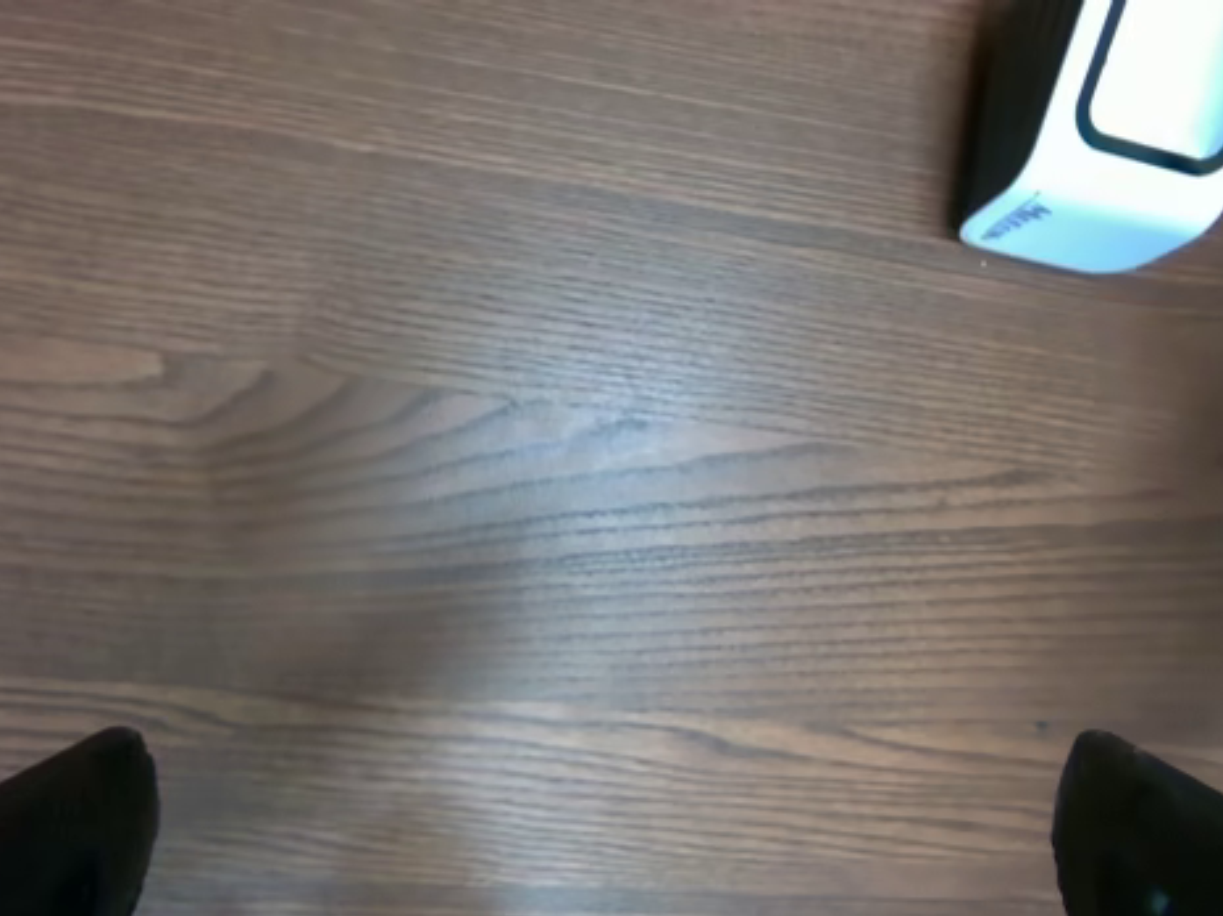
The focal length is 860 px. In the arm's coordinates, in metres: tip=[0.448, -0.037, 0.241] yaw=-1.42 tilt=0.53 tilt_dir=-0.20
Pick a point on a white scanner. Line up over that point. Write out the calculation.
White scanner: pixel (1134, 80)
Going straight down, the gripper lands at: (466, 581)
Offset right in the image ≈ 0.239 m
Offset up in the image ≈ 0.191 m
Image right, in the arm's axes = (cos(yaw), sin(yaw)) = (cos(-1.42), sin(-1.42)) = (0.150, -0.989)
Image up, in the arm's axes = (-sin(yaw), cos(yaw)) = (0.989, 0.150)
Move = offset right × image right + offset up × image up = 0.239 × (0.150, -0.989) + 0.191 × (0.989, 0.150) = (0.225, -0.208) m
Goal = tip + move = (0.448, -0.037) + (0.225, -0.208) = (0.673, -0.245) m
Length of the move = √(0.225² + (-0.208)²) = 0.306 m
Lined up before moving (within 0.02 m)? 0.306 ≥ 0.02, so no
